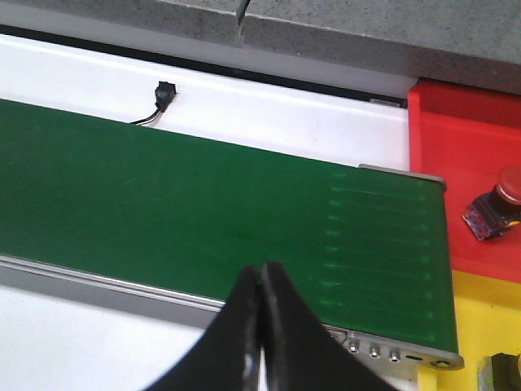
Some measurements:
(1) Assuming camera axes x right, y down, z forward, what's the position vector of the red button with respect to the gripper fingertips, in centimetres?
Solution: (21.8, -3.4, 23.9)
